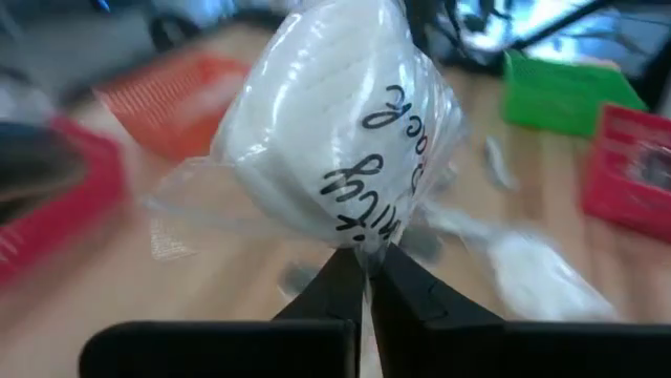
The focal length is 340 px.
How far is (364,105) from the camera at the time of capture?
3.46 inches

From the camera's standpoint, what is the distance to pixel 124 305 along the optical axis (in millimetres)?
257

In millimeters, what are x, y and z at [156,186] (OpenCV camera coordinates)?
(-185, -6, 346)

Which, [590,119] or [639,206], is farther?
[590,119]

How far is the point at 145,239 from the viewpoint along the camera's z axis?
30.2 centimetres

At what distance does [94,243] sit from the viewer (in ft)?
0.971

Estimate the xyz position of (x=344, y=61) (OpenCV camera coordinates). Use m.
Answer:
(0.002, -0.034, 0.089)

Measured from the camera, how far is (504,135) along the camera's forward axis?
452 millimetres

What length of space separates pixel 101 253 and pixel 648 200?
48.7 cm

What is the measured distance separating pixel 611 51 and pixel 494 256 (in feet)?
1.538

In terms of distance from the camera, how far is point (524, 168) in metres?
0.404

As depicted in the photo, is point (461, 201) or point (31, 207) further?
point (461, 201)

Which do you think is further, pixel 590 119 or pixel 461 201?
pixel 590 119

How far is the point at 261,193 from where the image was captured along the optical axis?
89 mm

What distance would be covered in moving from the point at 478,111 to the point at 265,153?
0.478 metres

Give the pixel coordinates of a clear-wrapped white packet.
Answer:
(326, 125)

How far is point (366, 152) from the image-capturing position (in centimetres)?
8.8

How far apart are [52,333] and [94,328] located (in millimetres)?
27
